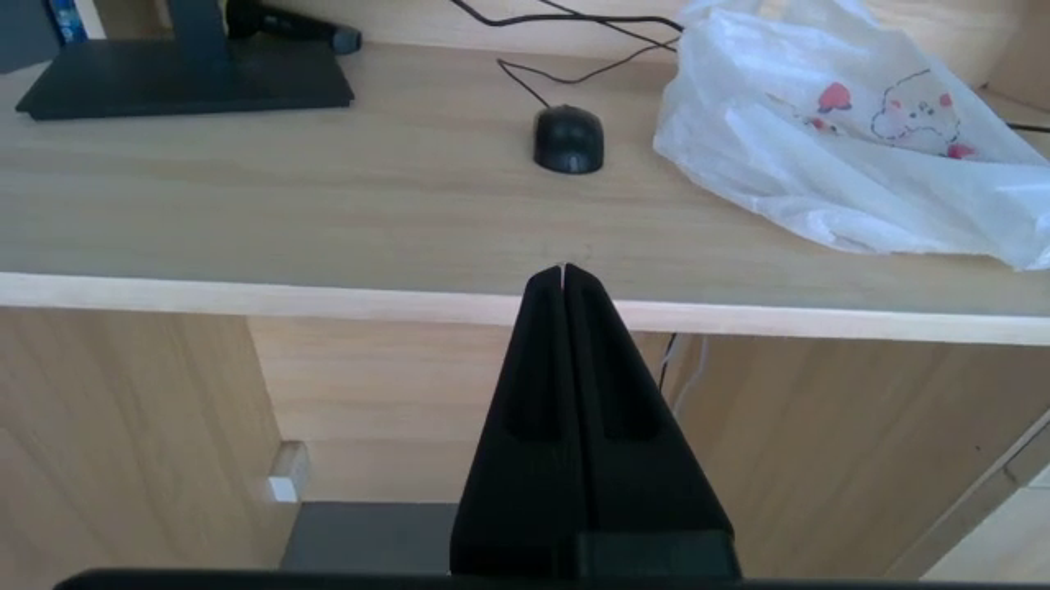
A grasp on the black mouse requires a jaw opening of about 48 millimeters.
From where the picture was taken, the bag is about 281 millimeters away.
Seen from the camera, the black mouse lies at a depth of 374 millimeters.
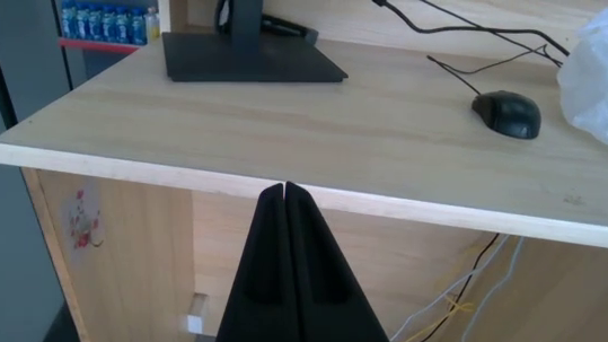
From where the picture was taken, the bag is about 401 millimeters away.
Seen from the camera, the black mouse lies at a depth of 371 millimeters.
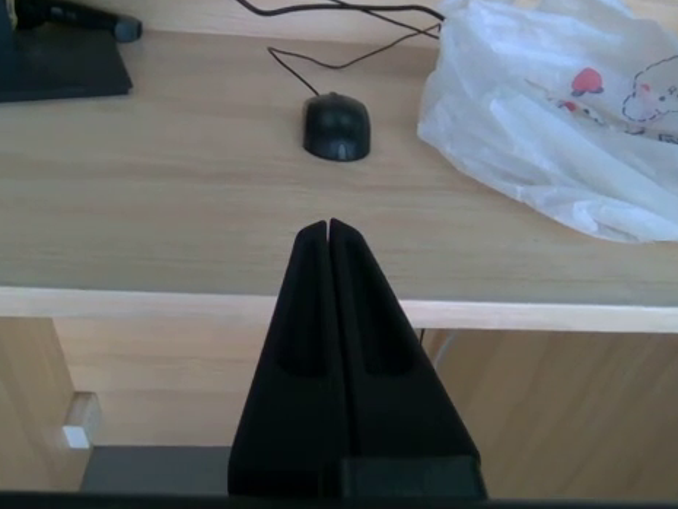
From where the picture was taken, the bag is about 262 millimeters away.
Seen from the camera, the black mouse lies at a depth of 345 millimeters.
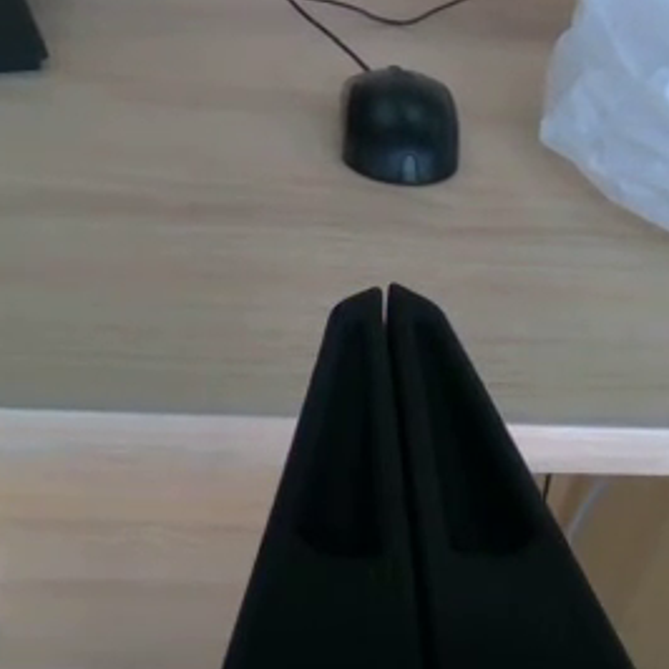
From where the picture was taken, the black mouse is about 345 millimeters away.
